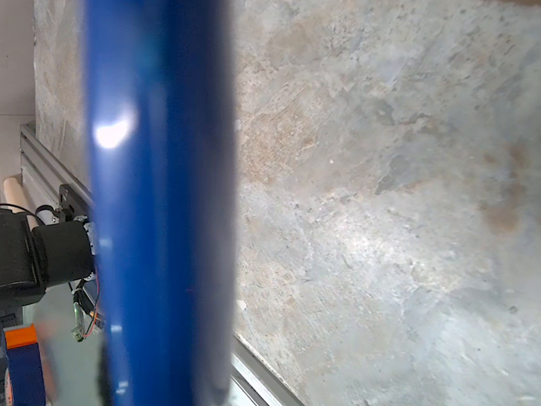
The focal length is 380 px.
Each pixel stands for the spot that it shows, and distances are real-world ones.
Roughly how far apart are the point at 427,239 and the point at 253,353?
0.439 feet

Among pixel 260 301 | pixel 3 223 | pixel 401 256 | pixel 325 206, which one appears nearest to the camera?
pixel 401 256

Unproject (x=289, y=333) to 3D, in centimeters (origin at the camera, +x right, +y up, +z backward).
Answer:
(0.9, -7.3, -23.3)

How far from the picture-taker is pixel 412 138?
0.586ft

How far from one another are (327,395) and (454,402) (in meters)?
0.063

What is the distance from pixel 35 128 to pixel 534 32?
60.0 centimetres

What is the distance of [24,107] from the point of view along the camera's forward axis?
54.6 cm

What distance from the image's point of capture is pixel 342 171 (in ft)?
0.656

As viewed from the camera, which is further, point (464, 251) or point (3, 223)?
point (3, 223)

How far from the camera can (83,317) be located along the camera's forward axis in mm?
420

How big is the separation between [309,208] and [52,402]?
0.668 m

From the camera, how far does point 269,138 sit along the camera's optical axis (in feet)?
0.742

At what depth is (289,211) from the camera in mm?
222

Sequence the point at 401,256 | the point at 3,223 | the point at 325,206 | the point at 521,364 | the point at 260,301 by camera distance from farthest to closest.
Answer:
the point at 3,223
the point at 260,301
the point at 325,206
the point at 401,256
the point at 521,364

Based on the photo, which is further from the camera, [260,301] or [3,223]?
[3,223]

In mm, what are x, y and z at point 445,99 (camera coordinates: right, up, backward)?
(63, 37, -170)

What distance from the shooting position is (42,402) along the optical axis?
0.596 m

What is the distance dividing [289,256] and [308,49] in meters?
0.104

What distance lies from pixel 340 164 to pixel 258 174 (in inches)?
2.08

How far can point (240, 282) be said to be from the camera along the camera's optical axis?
25.5cm

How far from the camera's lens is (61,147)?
44.8cm

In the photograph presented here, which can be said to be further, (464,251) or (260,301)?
(260,301)

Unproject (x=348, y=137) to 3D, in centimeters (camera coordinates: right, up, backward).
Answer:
(3.4, 2.8, -19.6)
